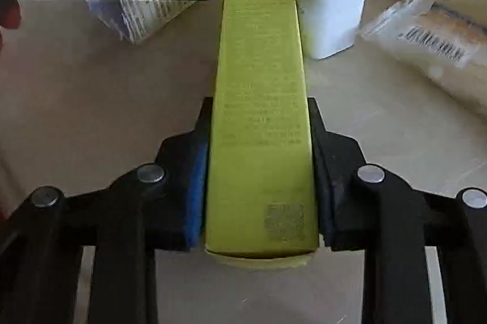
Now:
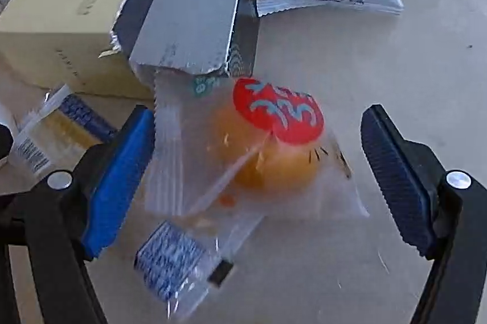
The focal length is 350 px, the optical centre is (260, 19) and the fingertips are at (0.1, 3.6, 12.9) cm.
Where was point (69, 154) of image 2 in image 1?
[483, 51]
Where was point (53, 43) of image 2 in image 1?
out of view
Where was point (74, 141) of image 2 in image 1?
[481, 41]
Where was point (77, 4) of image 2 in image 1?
out of view
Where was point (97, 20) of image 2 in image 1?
out of view
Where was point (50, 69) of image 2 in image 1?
out of view
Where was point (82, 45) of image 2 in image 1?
out of view
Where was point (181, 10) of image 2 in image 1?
out of view
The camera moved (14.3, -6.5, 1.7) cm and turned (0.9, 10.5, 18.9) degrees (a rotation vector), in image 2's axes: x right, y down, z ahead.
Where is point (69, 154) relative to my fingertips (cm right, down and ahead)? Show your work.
In image 1: (483, 51)
Lens distortion: too large to triangulate
Estimated depth: about 11.7 cm
Right of the camera: about -7.6 cm
Down from the camera: about 5.4 cm
From the fingertips = (right, down, depth) - fingertips = (-7.6, 5.4, 11.7) - (0.1, 3.6, 12.9) = (-7.7, 1.8, -1.2) cm
Is that point where the fingertips would close? no
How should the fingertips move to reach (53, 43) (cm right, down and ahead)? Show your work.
In image 1: out of view, so can't triangulate
Estimated depth: about 14.0 cm
Right of the camera: about -9.5 cm
Down from the camera: about 1.1 cm
From the fingertips = (right, down, depth) - fingertips = (-9.5, 1.1, 14.0) - (0.1, 3.6, 12.9) = (-9.6, -2.5, 1.1) cm
Is that point where the fingertips would close? no
